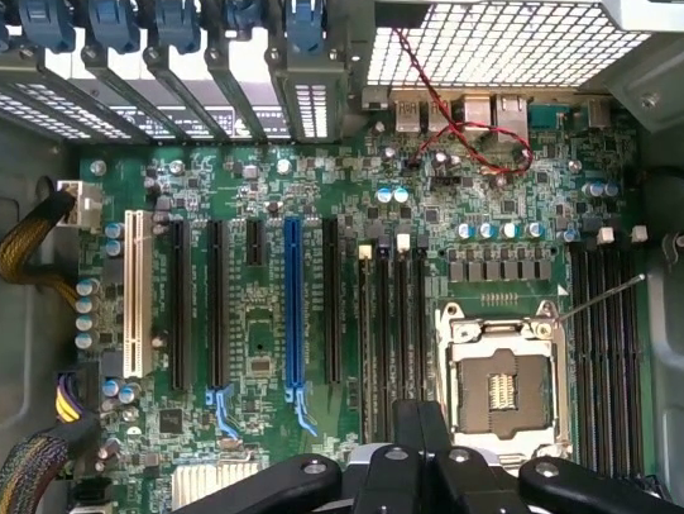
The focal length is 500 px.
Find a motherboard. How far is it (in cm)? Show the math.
Position in the image: (274, 290)
Opposite edges: (76, 337), (618, 282)
Size in the image = √((618 - 76)² + (337 - 282)²) = 545 px
True size ≈ 30.0 cm
Distance = focal length × true size / size in the image = 500 × 30.0 / 545 = 27.5 cm
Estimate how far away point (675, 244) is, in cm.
27.1
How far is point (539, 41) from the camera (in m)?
0.201
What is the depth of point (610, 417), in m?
0.286
